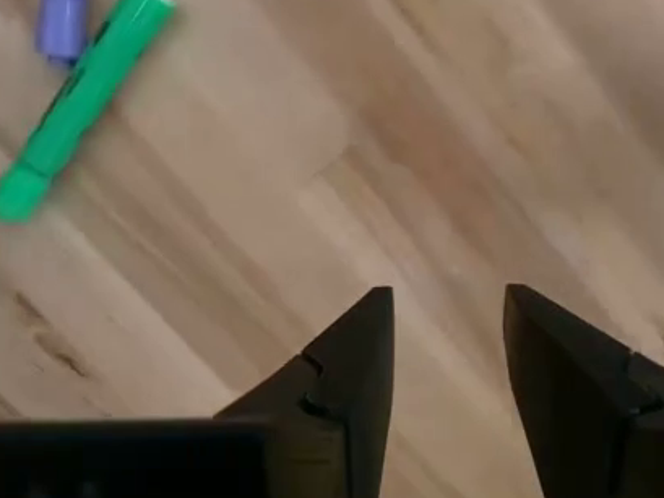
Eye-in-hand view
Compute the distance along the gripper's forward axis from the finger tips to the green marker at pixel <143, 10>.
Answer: 13.0 centimetres.
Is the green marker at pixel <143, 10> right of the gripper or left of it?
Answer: Left.
